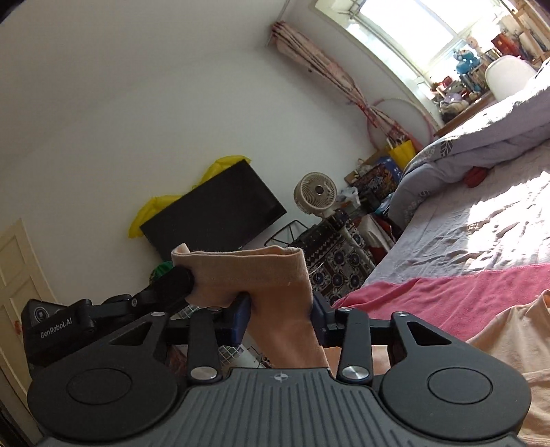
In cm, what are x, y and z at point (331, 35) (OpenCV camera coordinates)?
(55.6, -191.2, 204.4)

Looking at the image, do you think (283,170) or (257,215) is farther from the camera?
(283,170)

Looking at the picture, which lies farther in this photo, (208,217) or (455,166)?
(208,217)

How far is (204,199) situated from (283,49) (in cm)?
195.9

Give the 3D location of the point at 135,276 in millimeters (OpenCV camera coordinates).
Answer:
(-874, 320, 1420)

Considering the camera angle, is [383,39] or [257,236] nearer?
[257,236]

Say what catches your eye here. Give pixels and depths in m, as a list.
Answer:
- pink towel (447, 296): 0.433 m

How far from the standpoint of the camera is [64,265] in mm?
1260

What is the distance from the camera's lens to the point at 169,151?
173.1 cm

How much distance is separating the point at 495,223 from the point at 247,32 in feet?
8.984

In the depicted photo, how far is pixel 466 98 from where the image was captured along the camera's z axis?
1.745 m

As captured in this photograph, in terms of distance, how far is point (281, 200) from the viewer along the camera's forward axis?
6.416 feet

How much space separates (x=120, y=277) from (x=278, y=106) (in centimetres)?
193.6

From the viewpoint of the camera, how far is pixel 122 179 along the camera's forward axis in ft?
5.105

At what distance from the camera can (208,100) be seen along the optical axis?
199.6cm

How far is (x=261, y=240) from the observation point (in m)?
1.825

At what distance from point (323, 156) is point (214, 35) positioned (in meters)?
1.588

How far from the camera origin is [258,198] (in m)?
1.832
